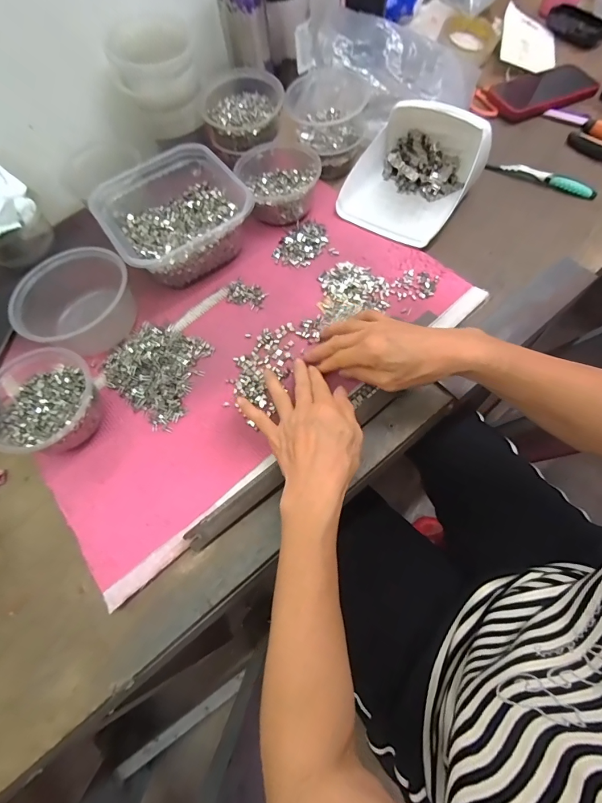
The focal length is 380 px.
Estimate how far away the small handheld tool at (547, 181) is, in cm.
53.5
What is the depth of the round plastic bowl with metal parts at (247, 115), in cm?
55.2
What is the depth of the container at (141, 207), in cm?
50.3
